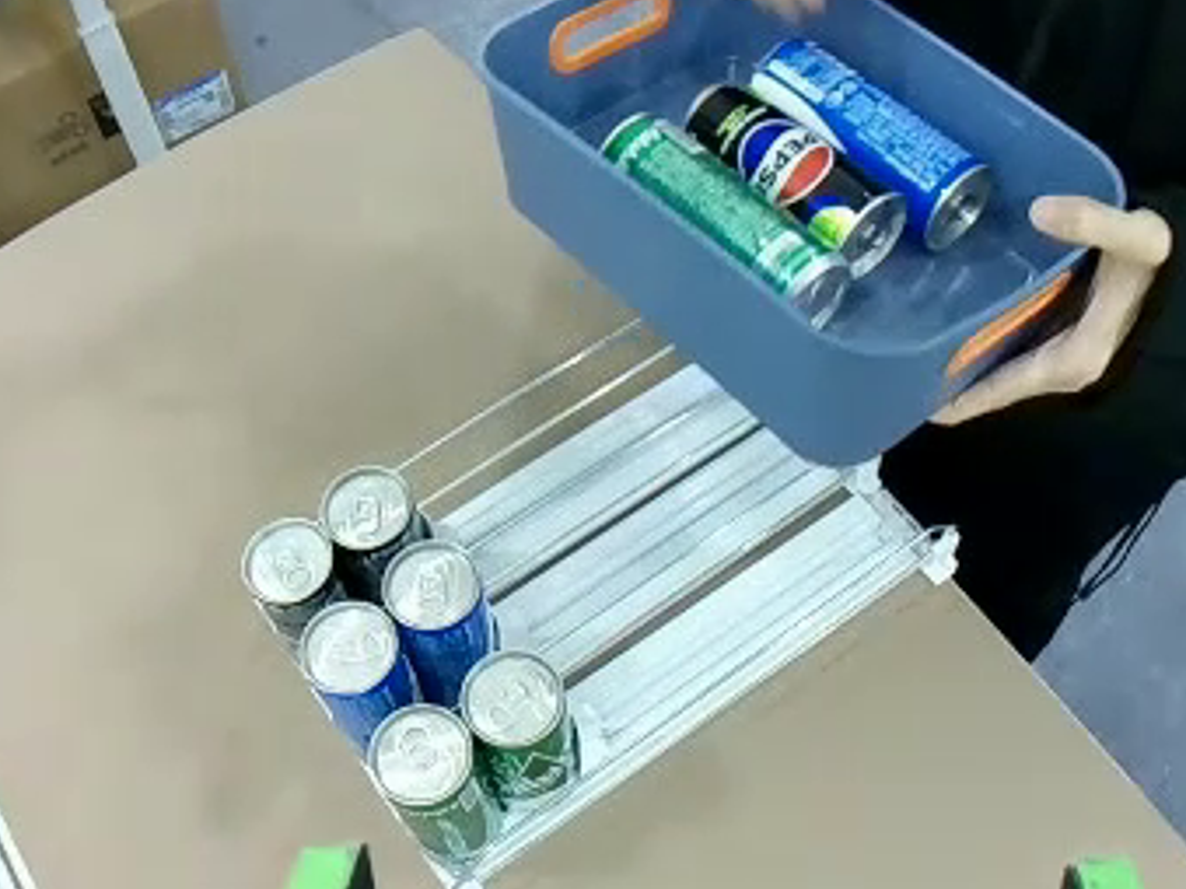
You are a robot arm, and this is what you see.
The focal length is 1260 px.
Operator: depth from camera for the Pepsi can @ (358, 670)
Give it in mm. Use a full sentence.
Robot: The distance between the lens and the Pepsi can @ (358, 670) is 622 mm.
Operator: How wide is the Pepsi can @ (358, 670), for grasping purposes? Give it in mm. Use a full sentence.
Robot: The Pepsi can @ (358, 670) measures 64 mm across.
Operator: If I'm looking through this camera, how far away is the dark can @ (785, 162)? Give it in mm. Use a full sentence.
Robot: From the lens, the dark can @ (785, 162) is about 586 mm away.
